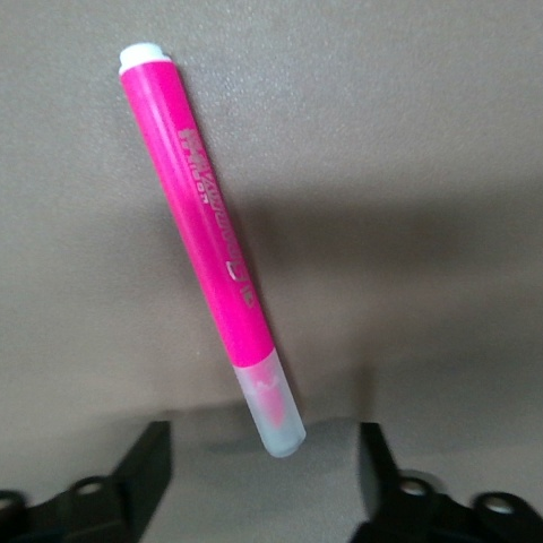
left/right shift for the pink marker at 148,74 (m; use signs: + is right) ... -0.028
